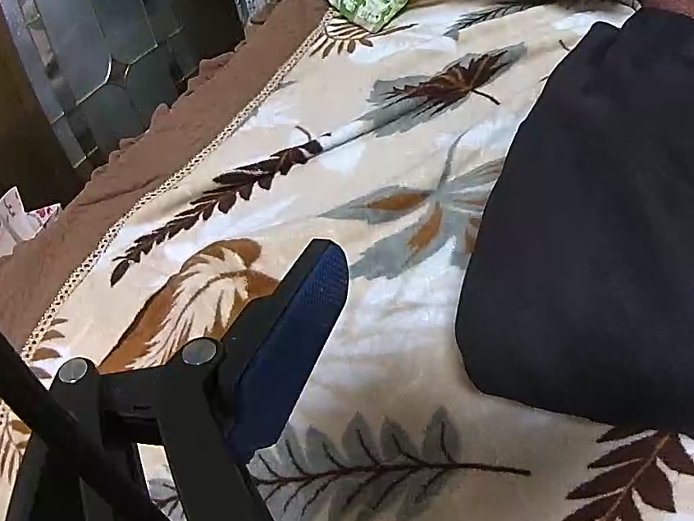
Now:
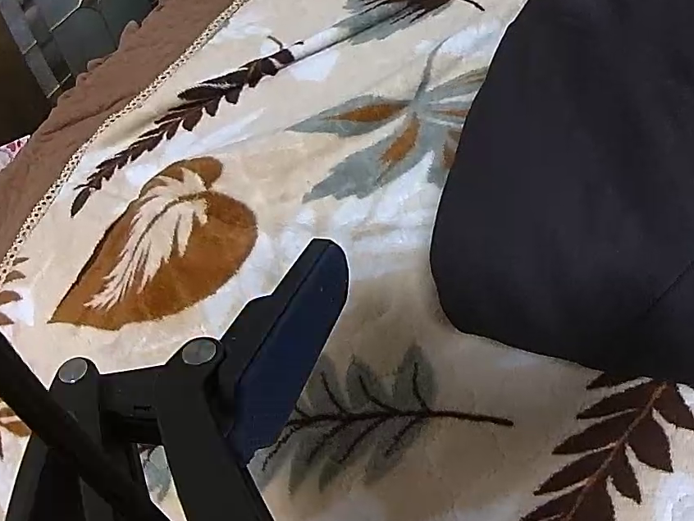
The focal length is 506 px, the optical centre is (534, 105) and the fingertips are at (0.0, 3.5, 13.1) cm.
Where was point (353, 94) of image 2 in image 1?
[381, 184]
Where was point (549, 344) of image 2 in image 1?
[562, 402]
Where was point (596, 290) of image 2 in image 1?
[604, 352]
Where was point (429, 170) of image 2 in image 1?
[452, 254]
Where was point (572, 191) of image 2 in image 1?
[578, 268]
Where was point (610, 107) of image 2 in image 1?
[612, 194]
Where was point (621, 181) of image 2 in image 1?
[623, 259]
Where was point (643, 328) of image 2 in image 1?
[642, 383]
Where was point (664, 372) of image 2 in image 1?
[668, 425]
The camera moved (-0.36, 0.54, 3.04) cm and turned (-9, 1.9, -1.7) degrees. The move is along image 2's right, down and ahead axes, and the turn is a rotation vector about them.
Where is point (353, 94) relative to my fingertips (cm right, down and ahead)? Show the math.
Same point in image 1: (381, 184)
Lens distortion: small
With the camera's turn undone = (381, 184) rotated by (9, -1.9, 1.7) degrees = (363, 99)
Parallax in x = 363 - 353 = 10 px
Pixels from centre = 363 - 534 = -171 px
Depth = (focal length × move right - pixels from centre × move ahead) / parallax = (506 × (-0.36) - (-171) × 3.04) / 10 = (-182.16 - (-519.84)) / 10 = 337.68 / 10 = 33.8 cm
Right of the camera ≈ -12.6 cm
Down from the camera ≈ -0.7 cm
Offset = (right, down, depth) - fingertips = (-12.6, -0.7, 33.8) - (0.0, 3.5, 13.1) = (-12.6, -4.2, 20.7) cm
Between the fingers? no
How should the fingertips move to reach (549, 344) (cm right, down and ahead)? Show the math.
Same point in image 1: (562, 402)
Lens distortion: too large to triangulate
Depth ≈ 16.9 cm
Right of the camera ≈ 0.5 cm
Down from the camera ≈ 8.7 cm
Offset = (right, down, depth) - fingertips = (0.5, 8.7, 16.9) - (0.0, 3.5, 13.1) = (0.5, 5.2, 3.8) cm
Between the fingers? no
